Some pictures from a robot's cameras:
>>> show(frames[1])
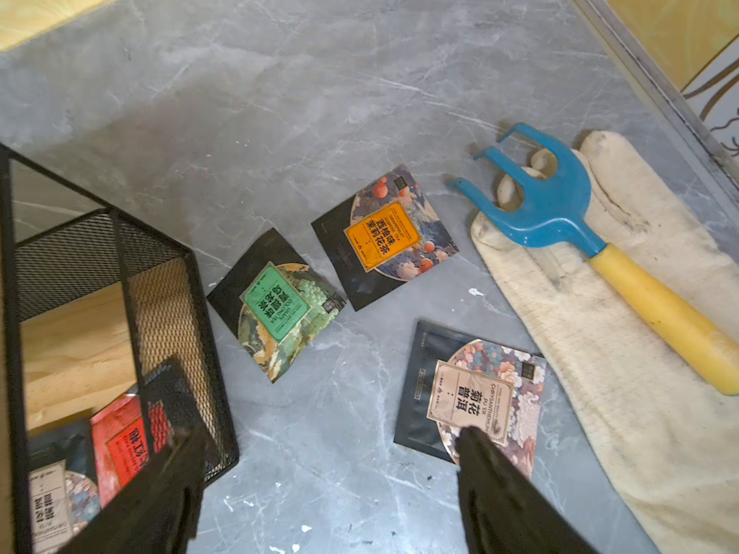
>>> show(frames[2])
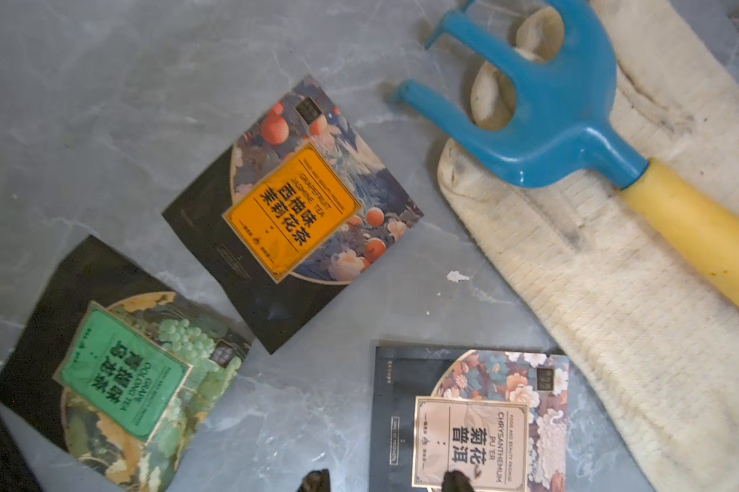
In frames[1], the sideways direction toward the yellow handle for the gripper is right.
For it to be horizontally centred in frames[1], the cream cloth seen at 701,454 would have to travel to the left.
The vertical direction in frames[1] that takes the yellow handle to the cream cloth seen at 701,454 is down.
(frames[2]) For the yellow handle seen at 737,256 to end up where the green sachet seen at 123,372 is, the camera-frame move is 0.256 meters to the left, 0.046 meters down and 0.011 meters forward.
